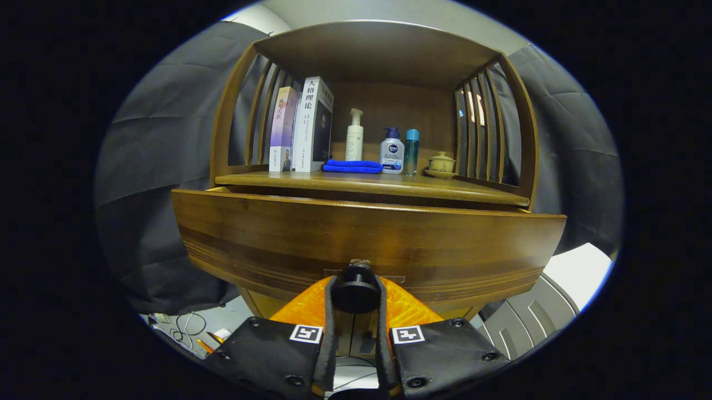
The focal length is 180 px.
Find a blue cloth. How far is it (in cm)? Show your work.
Pixel: (357, 167)
Endpoints: (322, 165), (382, 167)
Size in the image = sqrt((382 - 322)**2 + (167 - 165)**2) = 60 px
True size ~ 13.4 cm
Distance = focal length * true size / size in the image = 180 * 13.4 / 60 = 40.2 cm
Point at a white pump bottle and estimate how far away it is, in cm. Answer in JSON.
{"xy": [354, 131], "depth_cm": 43.1}
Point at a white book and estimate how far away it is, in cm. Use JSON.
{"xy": [312, 129], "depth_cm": 34.4}
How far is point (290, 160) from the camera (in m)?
0.397
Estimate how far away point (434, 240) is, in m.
0.147
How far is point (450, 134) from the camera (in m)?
0.502
